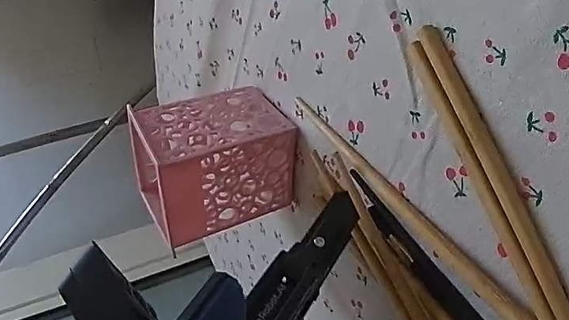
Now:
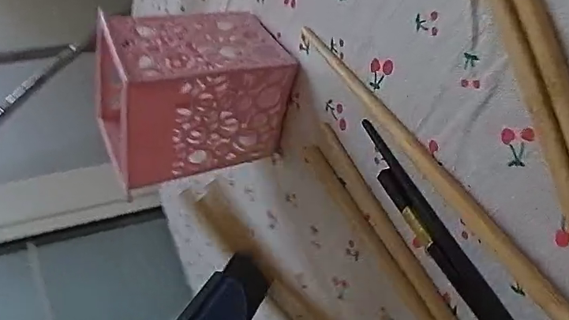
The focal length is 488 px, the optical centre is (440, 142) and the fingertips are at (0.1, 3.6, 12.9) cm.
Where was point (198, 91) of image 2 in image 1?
[218, 163]
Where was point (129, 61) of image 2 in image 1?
[158, 145]
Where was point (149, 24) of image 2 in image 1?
[171, 110]
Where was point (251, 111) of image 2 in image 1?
[265, 172]
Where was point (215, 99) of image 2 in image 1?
[233, 167]
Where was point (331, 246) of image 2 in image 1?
[345, 274]
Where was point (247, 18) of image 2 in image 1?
[251, 92]
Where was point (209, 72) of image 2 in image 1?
[225, 146]
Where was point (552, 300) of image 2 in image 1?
[499, 301]
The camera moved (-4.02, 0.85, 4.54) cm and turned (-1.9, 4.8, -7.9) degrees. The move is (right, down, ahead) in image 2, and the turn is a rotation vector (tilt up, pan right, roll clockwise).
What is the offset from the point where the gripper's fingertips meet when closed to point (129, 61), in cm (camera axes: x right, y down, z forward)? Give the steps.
In image 1: (158, 145)
Lens distortion: too large to triangulate
Depth by eye ≈ 19.9 cm
Right of the camera ≈ -15.1 cm
Down from the camera ≈ -3.9 cm
From the fingertips = (right, down, depth) - fingertips = (-15.1, -3.9, 19.9) - (0.1, 3.6, 12.9) = (-15.2, -7.5, 7.0) cm
Would closing now pinch that exact spot? no
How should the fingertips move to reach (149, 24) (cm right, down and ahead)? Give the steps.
In image 1: (171, 110)
Lens distortion: too large to triangulate
Depth by eye ≈ 23.1 cm
Right of the camera ≈ -16.2 cm
Down from the camera ≈ -6.6 cm
From the fingertips = (right, down, depth) - fingertips = (-16.2, -6.6, 23.1) - (0.1, 3.6, 12.9) = (-16.3, -10.2, 10.2) cm
Would closing now pinch that exact spot? no
